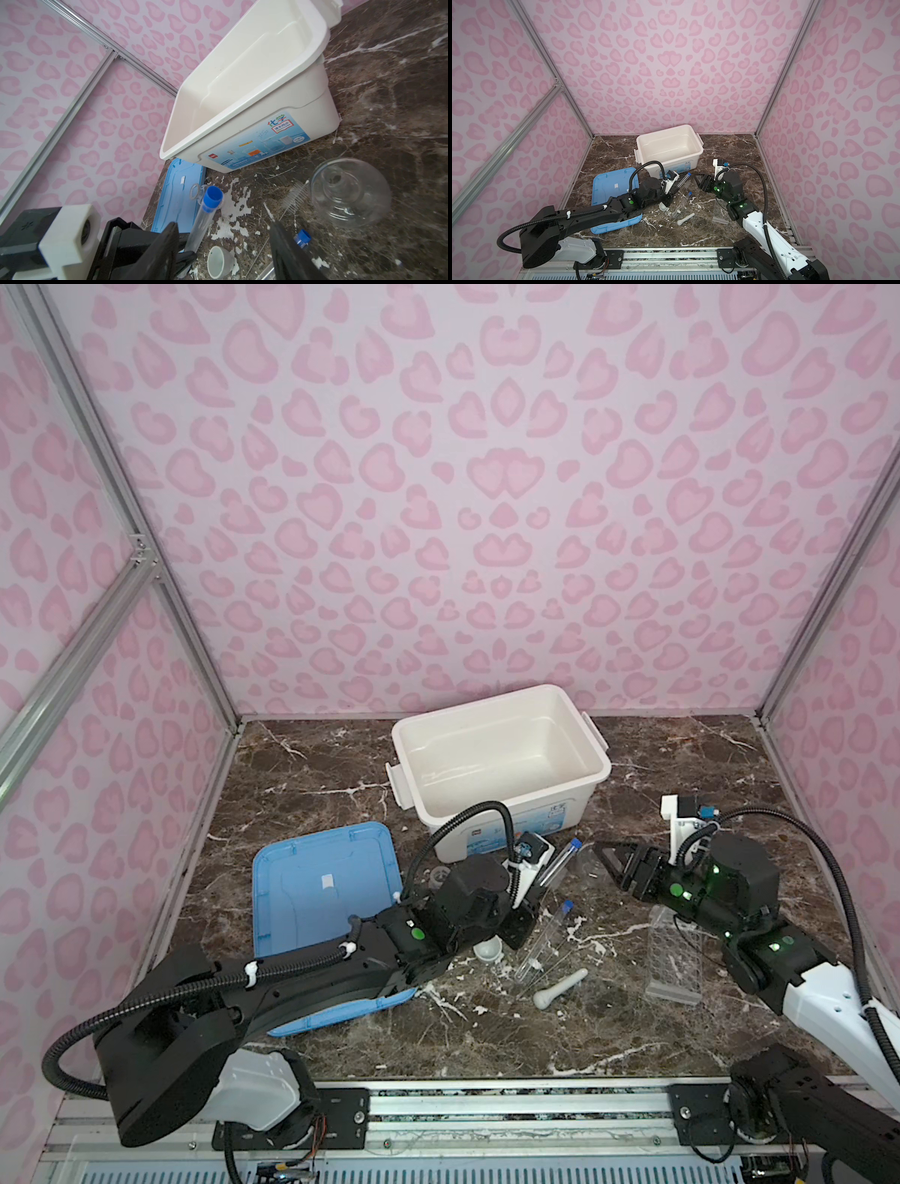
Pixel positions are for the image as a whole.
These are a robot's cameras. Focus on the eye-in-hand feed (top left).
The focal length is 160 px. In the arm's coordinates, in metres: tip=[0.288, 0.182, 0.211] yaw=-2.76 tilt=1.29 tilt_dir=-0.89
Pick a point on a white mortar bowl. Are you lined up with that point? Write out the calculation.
White mortar bowl: pixel (219, 262)
Going straight down, the gripper lands at: (332, 255)
Error right in the picture ≈ -0.186 m
Error up in the picture ≈ 0.003 m
Picture right, in the arm's axes = (cos(yaw), sin(yaw)) = (cos(-2.76), sin(-2.76)) = (-0.928, -0.372)
Picture up, in the arm's axes = (-sin(yaw), cos(yaw)) = (0.372, -0.928)
Move = error right × picture right + error up × picture up = -0.186 × (-0.928, -0.372) + 0.003 × (0.372, -0.928) = (0.174, 0.066) m
Goal = tip + move = (0.288, 0.182) + (0.174, 0.066) = (0.462, 0.248) m
Length of the move = √(0.174² + 0.066²) = 0.186 m
Lined up (within 0.02 m)? 0.186 ≥ 0.02, so no
